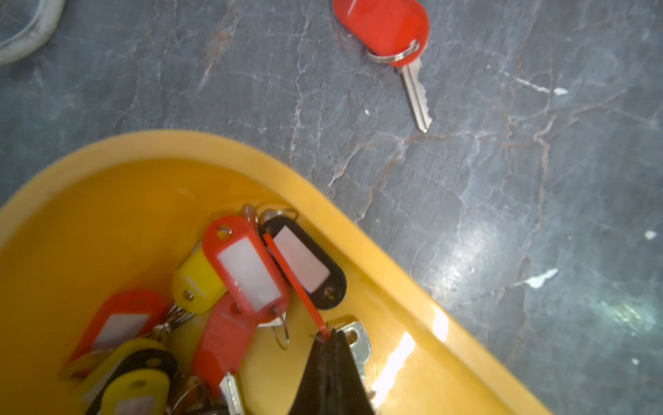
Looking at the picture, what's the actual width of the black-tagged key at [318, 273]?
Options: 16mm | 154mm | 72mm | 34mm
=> 16mm
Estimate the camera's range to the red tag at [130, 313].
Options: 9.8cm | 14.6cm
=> 9.8cm
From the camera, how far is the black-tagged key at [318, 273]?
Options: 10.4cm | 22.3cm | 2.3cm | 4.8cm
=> 10.4cm
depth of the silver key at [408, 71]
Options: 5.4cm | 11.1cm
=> 11.1cm
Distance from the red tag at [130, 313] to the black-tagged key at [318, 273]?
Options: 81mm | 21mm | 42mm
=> 81mm
